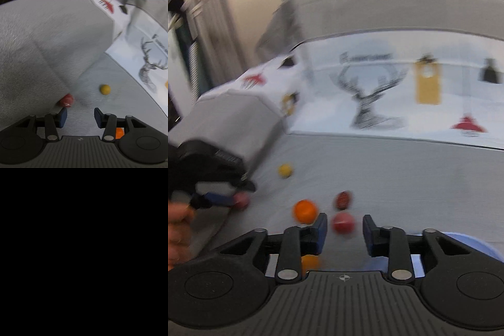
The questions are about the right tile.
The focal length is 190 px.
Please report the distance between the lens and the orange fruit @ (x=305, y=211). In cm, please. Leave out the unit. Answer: 26.7
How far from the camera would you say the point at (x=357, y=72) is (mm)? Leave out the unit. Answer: 467
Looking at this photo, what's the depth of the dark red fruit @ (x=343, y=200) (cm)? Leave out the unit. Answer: 28.1
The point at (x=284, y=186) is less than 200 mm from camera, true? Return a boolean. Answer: false
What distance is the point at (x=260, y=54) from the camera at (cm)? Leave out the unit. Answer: 63.7
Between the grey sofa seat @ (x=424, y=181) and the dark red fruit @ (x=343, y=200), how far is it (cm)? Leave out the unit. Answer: 13.3
